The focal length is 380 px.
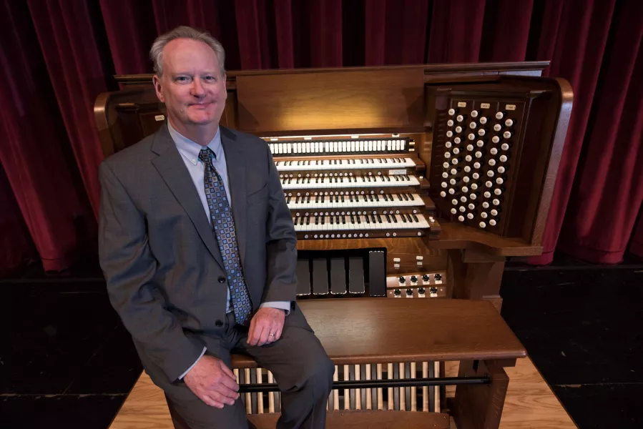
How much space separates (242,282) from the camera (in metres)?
1.52

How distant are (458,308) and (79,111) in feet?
10.4

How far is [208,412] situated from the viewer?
134 cm

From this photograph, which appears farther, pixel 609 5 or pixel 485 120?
pixel 609 5

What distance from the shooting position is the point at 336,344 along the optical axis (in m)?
1.54

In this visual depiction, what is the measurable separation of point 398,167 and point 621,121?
2.15 metres

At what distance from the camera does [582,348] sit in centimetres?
248

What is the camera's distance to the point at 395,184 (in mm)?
2262

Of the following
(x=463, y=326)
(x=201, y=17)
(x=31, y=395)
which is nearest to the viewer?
(x=463, y=326)

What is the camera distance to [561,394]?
2158 mm

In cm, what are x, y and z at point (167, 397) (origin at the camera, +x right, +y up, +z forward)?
(-61, -73, 150)

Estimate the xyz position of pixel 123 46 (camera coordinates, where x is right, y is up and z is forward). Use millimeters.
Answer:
(-1475, 1254, 2818)

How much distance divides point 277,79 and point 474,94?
1141 mm

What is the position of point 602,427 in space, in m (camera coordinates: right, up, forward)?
(1.47, -1.11, 1.98)

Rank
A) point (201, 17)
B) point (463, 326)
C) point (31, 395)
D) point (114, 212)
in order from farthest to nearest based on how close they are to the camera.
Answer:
point (201, 17), point (31, 395), point (463, 326), point (114, 212)

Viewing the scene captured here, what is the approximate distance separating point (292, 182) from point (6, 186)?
298 cm

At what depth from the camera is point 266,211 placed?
1546 mm

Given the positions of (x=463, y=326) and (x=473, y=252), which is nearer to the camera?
(x=463, y=326)

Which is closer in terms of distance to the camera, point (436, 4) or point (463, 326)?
point (463, 326)

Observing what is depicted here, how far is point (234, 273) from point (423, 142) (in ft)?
4.80

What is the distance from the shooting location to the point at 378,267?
253cm

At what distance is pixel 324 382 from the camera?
1411 mm

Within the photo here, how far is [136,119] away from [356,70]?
4.22 feet
